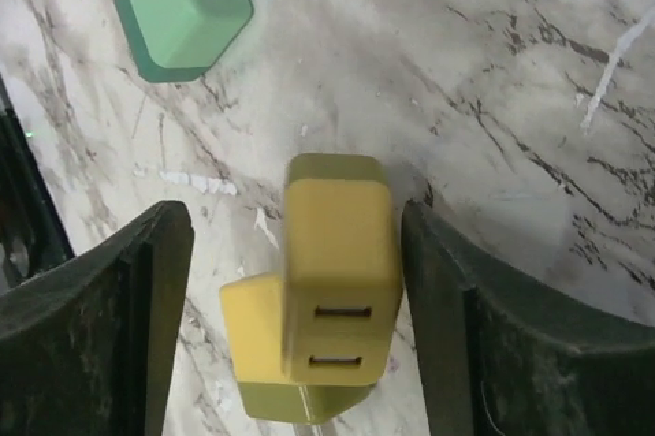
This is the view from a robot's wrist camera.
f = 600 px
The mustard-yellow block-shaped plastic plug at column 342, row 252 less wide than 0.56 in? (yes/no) no
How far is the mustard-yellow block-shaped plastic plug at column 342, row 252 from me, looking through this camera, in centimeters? I'd estimate 13.8 cm.
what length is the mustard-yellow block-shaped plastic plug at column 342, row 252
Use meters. It comes to about 0.060 m.
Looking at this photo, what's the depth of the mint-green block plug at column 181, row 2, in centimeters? Looks like 19.6 cm.
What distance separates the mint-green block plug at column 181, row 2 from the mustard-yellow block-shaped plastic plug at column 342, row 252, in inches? Around 4.2 in.
